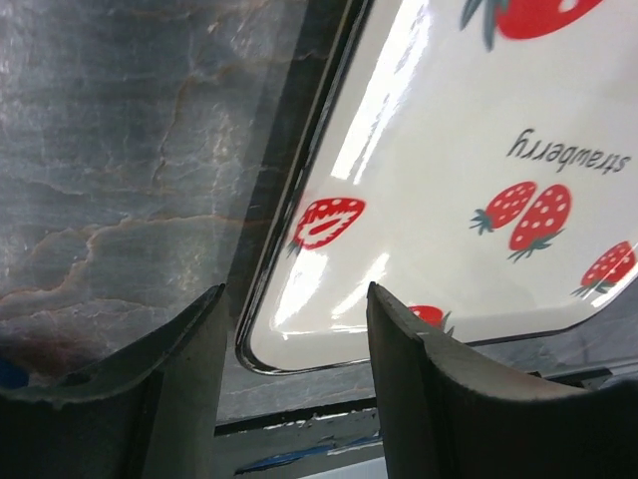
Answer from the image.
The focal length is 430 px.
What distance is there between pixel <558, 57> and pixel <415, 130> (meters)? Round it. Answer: 0.07
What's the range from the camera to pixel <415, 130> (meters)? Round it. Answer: 0.19
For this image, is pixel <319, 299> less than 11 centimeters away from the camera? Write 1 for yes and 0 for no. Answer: 0
